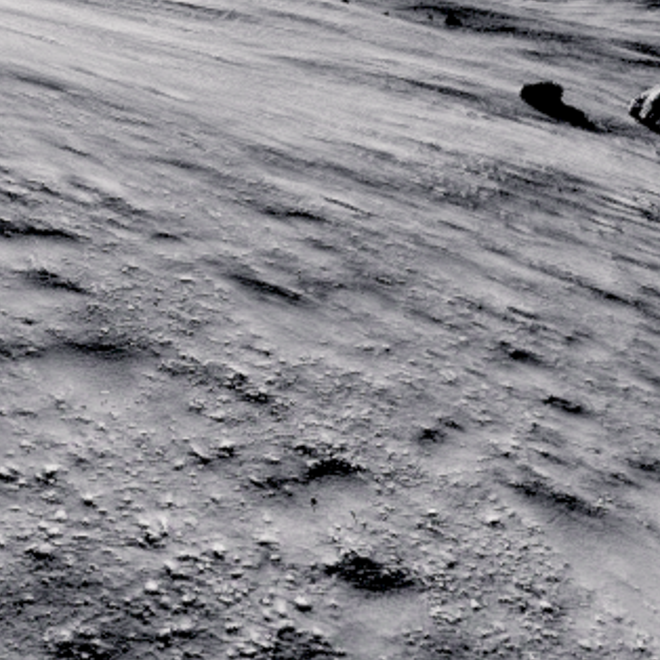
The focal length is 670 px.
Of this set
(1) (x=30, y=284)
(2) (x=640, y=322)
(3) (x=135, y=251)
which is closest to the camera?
(1) (x=30, y=284)

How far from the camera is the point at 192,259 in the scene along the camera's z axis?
8152mm

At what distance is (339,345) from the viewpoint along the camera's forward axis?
757 cm

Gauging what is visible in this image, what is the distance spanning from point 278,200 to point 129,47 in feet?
50.4

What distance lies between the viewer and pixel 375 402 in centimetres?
684

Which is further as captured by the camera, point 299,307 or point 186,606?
point 299,307

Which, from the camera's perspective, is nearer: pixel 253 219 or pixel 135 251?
pixel 135 251

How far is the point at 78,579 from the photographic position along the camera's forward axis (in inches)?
163

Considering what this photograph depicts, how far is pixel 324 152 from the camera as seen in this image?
1557 cm

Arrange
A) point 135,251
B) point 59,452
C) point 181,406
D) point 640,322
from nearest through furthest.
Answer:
1. point 59,452
2. point 181,406
3. point 135,251
4. point 640,322

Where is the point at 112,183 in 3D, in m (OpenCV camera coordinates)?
(-2.98, -2.04, 9.32)

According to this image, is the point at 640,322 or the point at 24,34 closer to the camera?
the point at 640,322

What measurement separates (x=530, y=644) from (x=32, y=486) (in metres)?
3.59

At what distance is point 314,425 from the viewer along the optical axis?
20.3ft

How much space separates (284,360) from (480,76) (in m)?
40.7

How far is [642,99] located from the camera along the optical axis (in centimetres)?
4187

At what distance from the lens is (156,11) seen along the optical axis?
3956cm

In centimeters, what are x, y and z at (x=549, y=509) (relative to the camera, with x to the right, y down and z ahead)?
(205, 165, 628)

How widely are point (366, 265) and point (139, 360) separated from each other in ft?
14.6

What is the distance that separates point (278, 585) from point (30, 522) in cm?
162

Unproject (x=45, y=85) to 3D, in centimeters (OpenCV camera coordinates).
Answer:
(-545, -474, 1292)

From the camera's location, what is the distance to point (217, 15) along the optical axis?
4333 centimetres

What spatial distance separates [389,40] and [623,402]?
1859 inches
